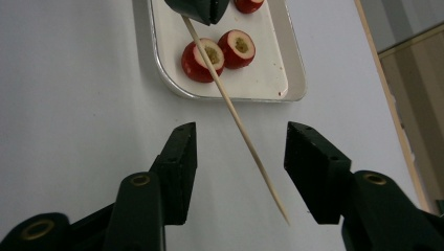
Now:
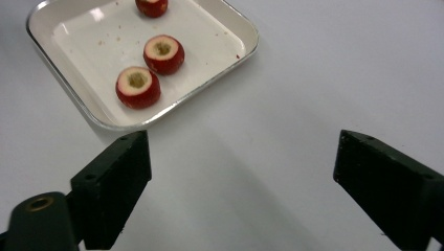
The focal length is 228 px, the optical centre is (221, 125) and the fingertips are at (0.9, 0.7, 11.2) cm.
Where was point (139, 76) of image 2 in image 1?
[214, 53]
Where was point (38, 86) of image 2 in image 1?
out of view
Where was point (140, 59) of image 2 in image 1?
[217, 38]
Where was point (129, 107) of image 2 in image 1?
[185, 70]
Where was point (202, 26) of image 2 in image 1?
[268, 49]
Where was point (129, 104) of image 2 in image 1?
[189, 68]
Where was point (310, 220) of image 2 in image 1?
out of view
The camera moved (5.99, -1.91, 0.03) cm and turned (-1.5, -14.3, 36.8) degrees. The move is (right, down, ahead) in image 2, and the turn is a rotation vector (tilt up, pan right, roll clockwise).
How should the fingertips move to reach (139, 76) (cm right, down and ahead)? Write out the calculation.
In image 1: (214, 53)
Lens distortion: small
Corrected for the turn = (214, 53) rotated by (1.5, 14.3, -36.8) degrees = (223, 48)
Disparity in x = 223 - 139 = 84 px
Pixels from centre = 223 - 221 = 2 px
Depth = (focal length · move right - pixels from centre · move ahead) / disparity = (228 · 5.99 - 2 · 0.03) / 84 = (1365.72 - 0.06) / 84 = 1365.66 / 84 = 16.3 cm
Right of the camera = (x - centre x) · depth / focal length = (139 - 221) · 16.3 / 228 = -5.9 cm
Down from the camera = (y - centre y) · depth / focal length = (76 - 125) · 16.3 / 228 = -3.5 cm
Offset = (right, down, depth) - fingertips = (-5.9, -3.5, 16.3) - (0.9, 0.7, 11.2) = (-6.8, -4.2, 5.1) cm
If I closed now, would that point be between the fingertips? no
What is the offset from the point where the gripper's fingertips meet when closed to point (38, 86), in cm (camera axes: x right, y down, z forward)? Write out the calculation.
In image 1: out of view, so can't triangulate
Estimated depth ≈ 17.6 cm
Right of the camera ≈ -14.3 cm
Down from the camera ≈ -3.0 cm
Offset = (right, down, depth) - fingertips = (-14.3, -3.0, 17.6) - (0.9, 0.7, 11.2) = (-15.2, -3.7, 6.4) cm
If I closed now, would that point be between the fingertips? no
